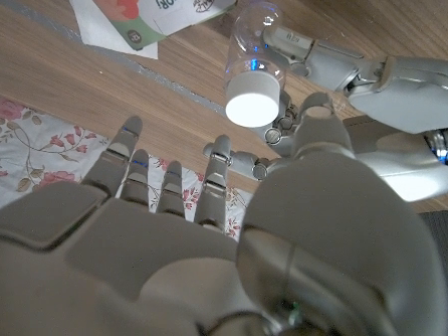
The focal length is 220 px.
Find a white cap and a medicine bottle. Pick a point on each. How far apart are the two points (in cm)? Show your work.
White cap: at (253, 103), depth ≈ 15.4 cm
Medicine bottle: at (258, 36), depth ≈ 15.6 cm
Gap in the image plane ≈ 4.4 cm
Depth gap = 15.6 - 15.4 = 0.2 cm
Distance = √(gap in the image plane² + depth gap²) = √(4.4² + 0.2²) = 4.4 cm
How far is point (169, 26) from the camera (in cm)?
16.6
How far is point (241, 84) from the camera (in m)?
0.15
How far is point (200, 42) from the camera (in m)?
0.28
